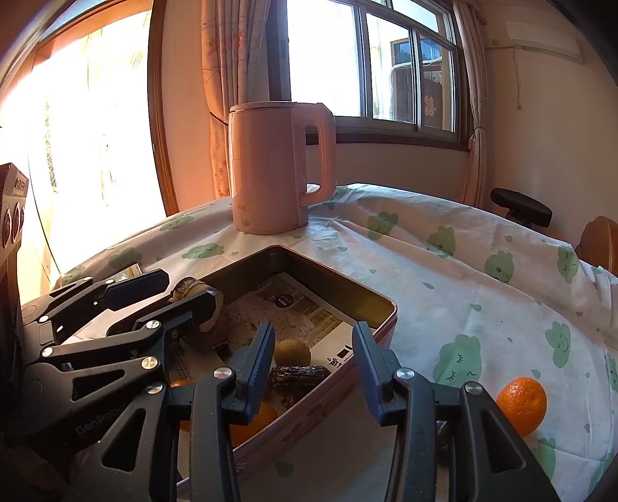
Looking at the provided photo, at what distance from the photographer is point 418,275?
0.851 feet

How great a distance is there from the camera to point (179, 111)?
2.334 feet

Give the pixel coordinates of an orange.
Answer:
(521,404)

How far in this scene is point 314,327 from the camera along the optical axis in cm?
20.8

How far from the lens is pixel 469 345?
0.170 metres

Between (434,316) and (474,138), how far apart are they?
7.253 ft

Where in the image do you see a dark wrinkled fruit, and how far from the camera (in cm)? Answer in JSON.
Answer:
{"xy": [299, 377], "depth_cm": 13.2}

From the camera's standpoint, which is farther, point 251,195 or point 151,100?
point 151,100

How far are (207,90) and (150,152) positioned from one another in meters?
0.365

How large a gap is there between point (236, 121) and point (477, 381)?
43.2 cm

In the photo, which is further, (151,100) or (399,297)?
(151,100)

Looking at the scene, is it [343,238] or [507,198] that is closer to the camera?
[343,238]

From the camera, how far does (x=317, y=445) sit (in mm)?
119

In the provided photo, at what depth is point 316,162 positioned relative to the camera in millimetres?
1134

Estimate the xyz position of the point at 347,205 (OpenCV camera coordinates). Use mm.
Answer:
(59, -102, 388)

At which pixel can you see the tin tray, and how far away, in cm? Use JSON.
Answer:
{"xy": [381, 313], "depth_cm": 17.9}

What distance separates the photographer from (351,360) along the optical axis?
12.8cm

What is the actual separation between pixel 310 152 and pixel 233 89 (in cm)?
51.5

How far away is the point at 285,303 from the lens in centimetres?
23.5

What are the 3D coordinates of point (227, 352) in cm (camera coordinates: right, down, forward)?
(-7.2, 7.4, 18.5)
